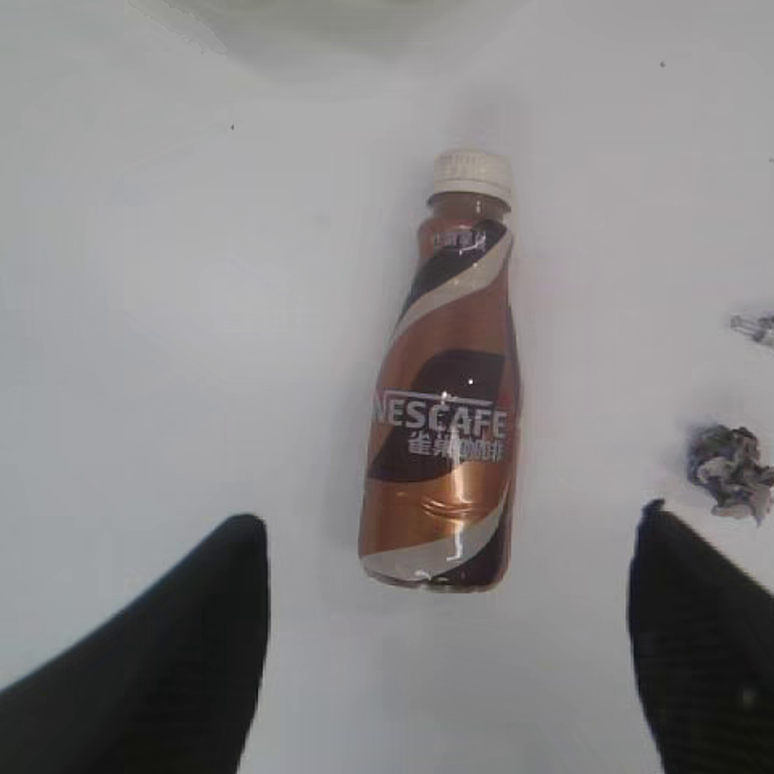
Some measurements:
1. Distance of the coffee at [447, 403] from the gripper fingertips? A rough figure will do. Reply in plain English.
From the fingertips, the distance to the coffee at [447, 403] comes to 16 cm.
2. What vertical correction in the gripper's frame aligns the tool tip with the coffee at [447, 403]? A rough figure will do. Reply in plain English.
The TCP, moving up or down in the gripper's frame to center on the coffee at [447, 403], needs to go 4 cm down.
